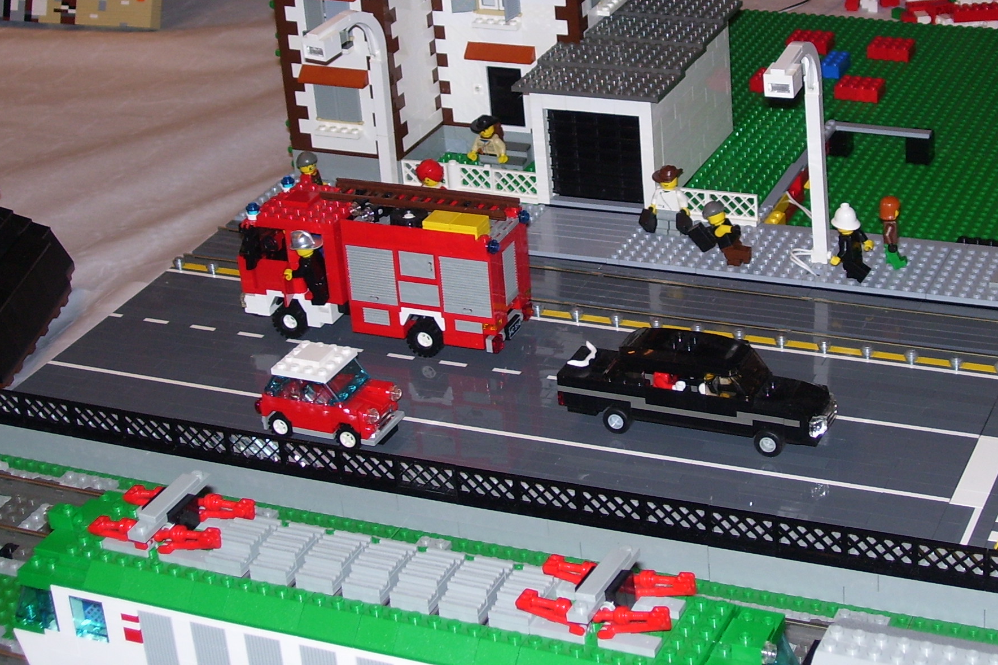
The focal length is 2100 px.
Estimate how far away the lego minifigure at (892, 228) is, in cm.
120.0
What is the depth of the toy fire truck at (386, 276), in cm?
117.5
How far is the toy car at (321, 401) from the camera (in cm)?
109.1
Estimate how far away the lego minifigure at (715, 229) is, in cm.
123.1
